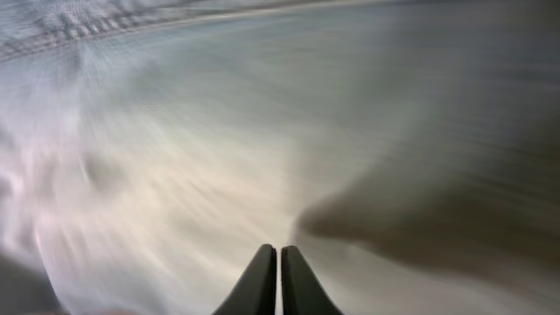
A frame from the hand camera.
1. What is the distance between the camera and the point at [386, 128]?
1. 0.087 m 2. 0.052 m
1
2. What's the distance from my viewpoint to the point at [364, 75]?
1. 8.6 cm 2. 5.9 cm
1
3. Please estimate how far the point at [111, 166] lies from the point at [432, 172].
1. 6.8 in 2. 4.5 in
1
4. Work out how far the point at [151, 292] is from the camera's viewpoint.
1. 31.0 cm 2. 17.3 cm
2
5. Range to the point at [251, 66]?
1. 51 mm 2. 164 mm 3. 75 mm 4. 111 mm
4
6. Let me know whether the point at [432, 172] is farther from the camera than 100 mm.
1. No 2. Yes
1
